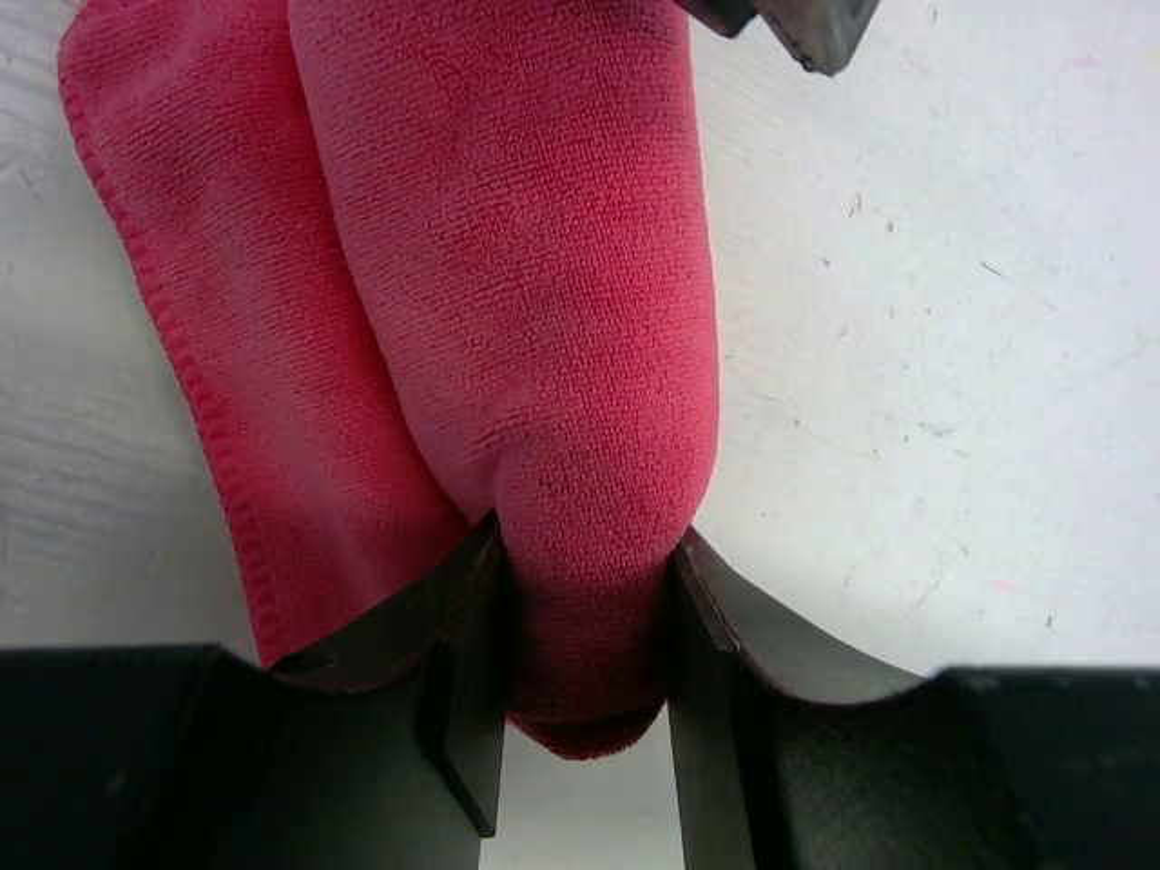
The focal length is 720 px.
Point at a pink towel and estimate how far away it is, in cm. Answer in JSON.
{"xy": [412, 222], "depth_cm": 12.7}
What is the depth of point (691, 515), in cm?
13.2
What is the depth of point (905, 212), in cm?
22.3
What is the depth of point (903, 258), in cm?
22.5
